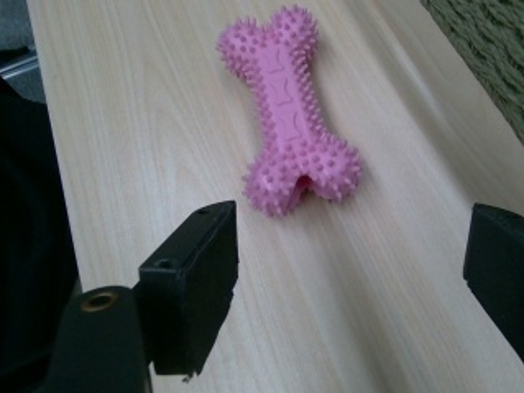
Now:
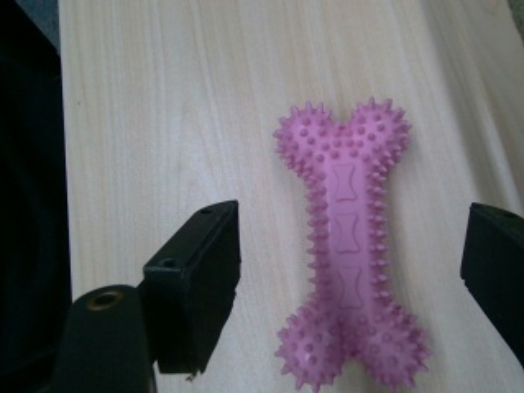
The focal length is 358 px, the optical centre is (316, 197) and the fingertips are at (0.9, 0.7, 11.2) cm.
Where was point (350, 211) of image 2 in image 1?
[281, 77]
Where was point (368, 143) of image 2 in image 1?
[286, 32]
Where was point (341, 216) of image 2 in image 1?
[275, 81]
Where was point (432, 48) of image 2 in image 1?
out of view
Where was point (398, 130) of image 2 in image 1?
[306, 21]
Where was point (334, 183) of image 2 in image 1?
[265, 62]
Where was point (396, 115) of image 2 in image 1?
[303, 11]
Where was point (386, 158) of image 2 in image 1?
[302, 42]
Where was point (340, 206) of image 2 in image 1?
[273, 75]
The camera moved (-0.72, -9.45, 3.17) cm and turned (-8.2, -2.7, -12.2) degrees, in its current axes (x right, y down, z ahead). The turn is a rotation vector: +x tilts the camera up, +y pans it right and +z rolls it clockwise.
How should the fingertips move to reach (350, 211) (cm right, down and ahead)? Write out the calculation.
Same point in image 1: (281, 77)
Lens distortion: small
Corrected for the turn = (281, 77) rotated by (8.2, 2.7, 12.2) degrees = (330, 14)
Parallax in y = 14 - 211 = -197 px
Pixels from centre = 14 - 197 = -183 px
Depth = (focal length · move down - pixels from centre · move ahead) / parallax = (358 · (-9.45) - (-183) · 3.17) / (-197) = (-3383.1 - (-580.11)) / (-197) = -2802.99 / (-197) = 14.2 cm
Right of the camera = (x - centre x) · depth / focal length = (350 - 316) · 14.2 / 358 = 1.3 cm
Down from the camera = (y - centre y) · depth / focal length = (211 - 197) · 14.2 / 358 = 0.6 cm
Offset = (right, down, depth) - fingertips = (1.3, 0.6, 14.2) - (0.9, 0.7, 11.2) = (0.4, -0.1, 3.0) cm
If I closed now, would that point be between the fingertips? no
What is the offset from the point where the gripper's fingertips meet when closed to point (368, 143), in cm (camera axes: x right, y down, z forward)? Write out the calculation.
Same point in image 1: (286, 32)
Lens distortion: small
Corrected for the turn = (286, 32) rotated by (8.2, 2.7, 12.2) degrees = (345, -36)
Parallax in y = -36 - 143 = -179 px
Pixels from centre = -36 - 197 = -233 px
Depth = (focal length · move down - pixels from centre · move ahead) / parallax = (358 · (-9.45) - (-233) · 3.17) / (-179) = (-3383.1 - (-738.61)) / (-179) = -2644.49 / (-179) = 14.8 cm
Right of the camera = (x - centre x) · depth / focal length = (368 - 316) · 14.8 / 358 = 2.1 cm
Down from the camera = (y - centre y) · depth / focal length = (143 - 197) · 14.8 / 358 = -2.2 cm
Offset = (right, down, depth) - fingertips = (2.1, -2.2, 14.8) - (0.9, 0.7, 11.2) = (1.2, -2.9, 3.6) cm
If I closed now, would that point be between the fingertips? no
